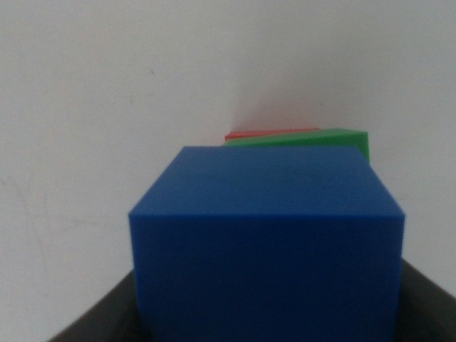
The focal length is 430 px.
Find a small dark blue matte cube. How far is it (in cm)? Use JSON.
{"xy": [267, 223], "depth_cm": 9.0}
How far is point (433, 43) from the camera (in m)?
0.235
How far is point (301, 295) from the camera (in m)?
0.095
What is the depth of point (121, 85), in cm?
23.6
